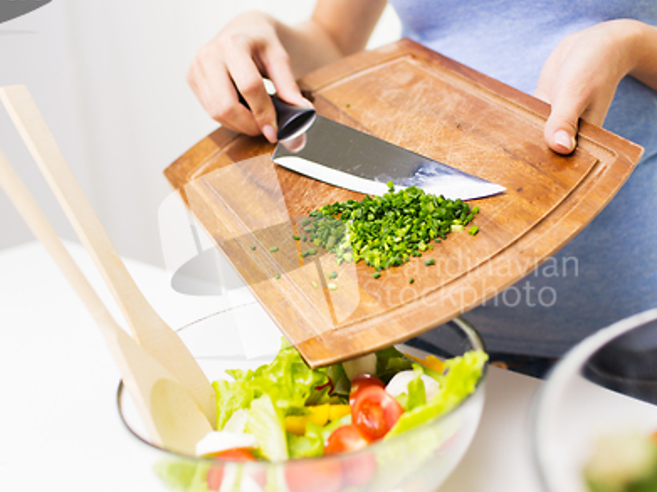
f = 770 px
Measured along its longest side, the wooden spatula at [106, 251] is about 10.4 in.
Measured along its longest side, the green herb pile at [387, 227] is about 5.7 in.
Along the camera's viewing axis, the green herb pile at [387, 227] is 24.6 in out.
From the chef's knife at [363, 158] to the chopped yellow pepper at [315, 417] it is 11.8 in.
The span of the green herb pile at [387, 227] from edge to edge is 2.6 in.
The true width of the chef's knife at [363, 158] is 2.1 in.
The chopped yellow pepper at [315, 417] appears at a camera distance of 20.4 in.
